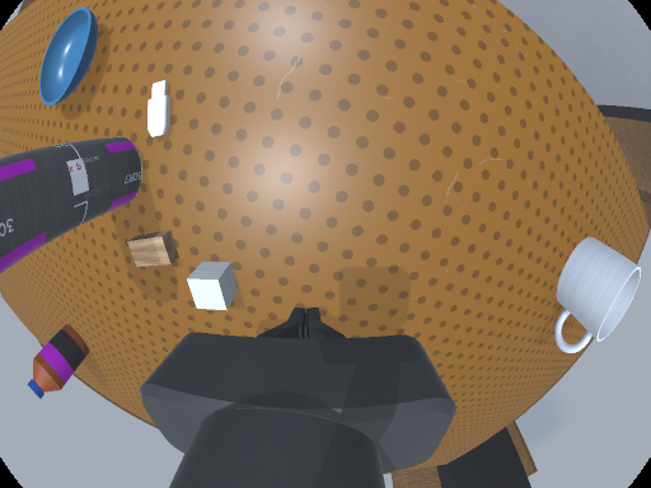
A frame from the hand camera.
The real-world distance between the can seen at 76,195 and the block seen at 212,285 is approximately 103 millimeters.
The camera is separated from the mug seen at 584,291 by 136 millimeters.
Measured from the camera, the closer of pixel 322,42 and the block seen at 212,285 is pixel 322,42.
